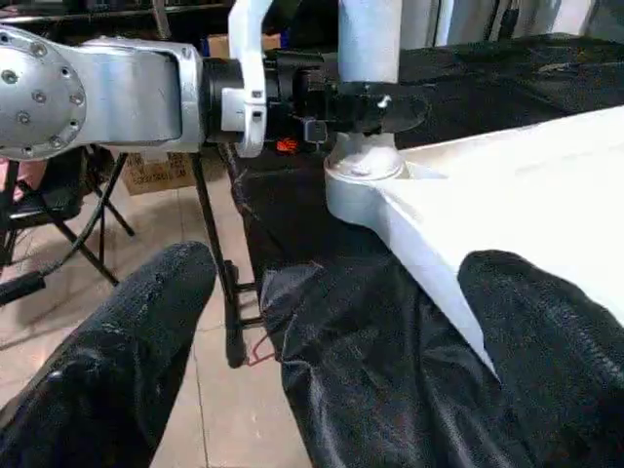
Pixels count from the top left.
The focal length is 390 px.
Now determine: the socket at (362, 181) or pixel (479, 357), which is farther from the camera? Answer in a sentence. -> When the socket at (362, 181) and pixel (479, 357) are compared by camera distance, the farther is the socket at (362, 181).
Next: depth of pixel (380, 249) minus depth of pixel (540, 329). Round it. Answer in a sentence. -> The depth of pixel (380, 249) minus the depth of pixel (540, 329) comes out to 20 centimetres.
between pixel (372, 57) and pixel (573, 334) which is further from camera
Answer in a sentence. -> Of pixel (372, 57) and pixel (573, 334), the more distant from the viewpoint is pixel (372, 57).
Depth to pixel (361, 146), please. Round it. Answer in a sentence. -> Measured from the camera, pixel (361, 146) is 26 centimetres away.
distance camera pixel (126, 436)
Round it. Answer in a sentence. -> From where the picture was taken, pixel (126, 436) is about 6 centimetres away.
